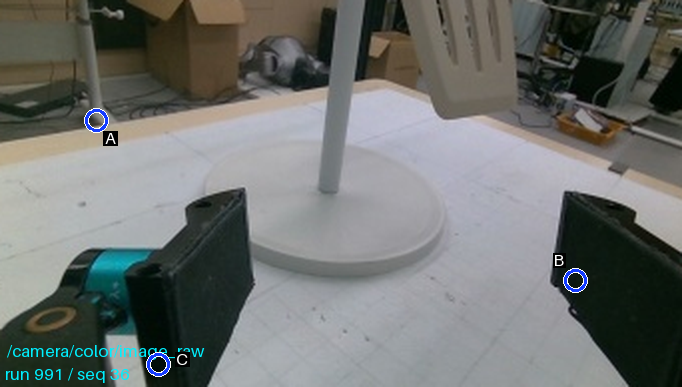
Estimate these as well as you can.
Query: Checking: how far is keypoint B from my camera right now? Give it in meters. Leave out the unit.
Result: 0.094
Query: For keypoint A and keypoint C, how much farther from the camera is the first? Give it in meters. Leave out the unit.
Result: 1.755
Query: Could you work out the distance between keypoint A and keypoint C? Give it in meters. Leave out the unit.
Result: 2.035
